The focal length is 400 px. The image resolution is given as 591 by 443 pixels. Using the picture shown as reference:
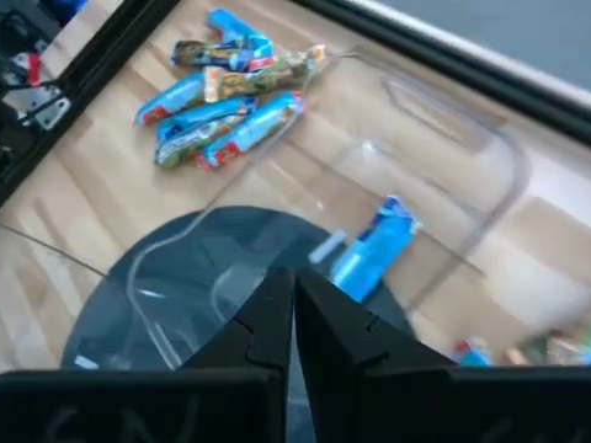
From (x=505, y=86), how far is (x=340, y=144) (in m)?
0.147

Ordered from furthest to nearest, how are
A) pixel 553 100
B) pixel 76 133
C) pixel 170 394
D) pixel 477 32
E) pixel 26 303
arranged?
pixel 76 133
pixel 26 303
pixel 477 32
pixel 553 100
pixel 170 394

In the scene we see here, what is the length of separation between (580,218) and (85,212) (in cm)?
50.6

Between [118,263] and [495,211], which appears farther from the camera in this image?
[118,263]

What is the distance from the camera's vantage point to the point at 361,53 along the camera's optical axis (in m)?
0.425

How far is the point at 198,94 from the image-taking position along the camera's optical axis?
45.4cm

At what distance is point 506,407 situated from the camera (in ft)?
0.121

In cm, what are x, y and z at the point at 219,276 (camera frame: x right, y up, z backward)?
(-7.6, -5.4, -39.4)

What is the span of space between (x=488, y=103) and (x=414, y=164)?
0.081 meters

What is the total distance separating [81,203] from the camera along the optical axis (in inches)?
19.30

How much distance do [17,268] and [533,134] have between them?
0.591 meters

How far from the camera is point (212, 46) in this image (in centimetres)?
45.8

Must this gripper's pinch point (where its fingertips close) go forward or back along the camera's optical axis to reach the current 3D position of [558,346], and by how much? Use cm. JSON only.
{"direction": "forward", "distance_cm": 16.7}

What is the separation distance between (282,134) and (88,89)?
30.9cm

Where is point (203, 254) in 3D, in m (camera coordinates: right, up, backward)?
(-0.095, -0.034, -0.407)

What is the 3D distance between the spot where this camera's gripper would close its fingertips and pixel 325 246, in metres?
0.260

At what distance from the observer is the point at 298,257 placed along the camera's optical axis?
0.374m

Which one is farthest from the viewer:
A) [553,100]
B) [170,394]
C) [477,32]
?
[477,32]

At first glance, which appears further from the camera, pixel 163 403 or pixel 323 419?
pixel 323 419

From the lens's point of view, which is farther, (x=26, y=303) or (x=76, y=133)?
(x=76, y=133)

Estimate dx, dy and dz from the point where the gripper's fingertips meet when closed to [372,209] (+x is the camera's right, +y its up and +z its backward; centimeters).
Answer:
(6.7, 2.9, -25.9)

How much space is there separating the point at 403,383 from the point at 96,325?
1.479ft

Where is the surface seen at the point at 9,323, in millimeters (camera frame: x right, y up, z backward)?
(-357, -127, -467)

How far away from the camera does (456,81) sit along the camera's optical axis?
0.381 meters

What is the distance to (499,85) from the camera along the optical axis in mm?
356

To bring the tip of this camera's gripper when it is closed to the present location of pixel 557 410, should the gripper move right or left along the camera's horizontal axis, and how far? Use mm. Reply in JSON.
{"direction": "right", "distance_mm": 22}

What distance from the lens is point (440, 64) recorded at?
383 mm
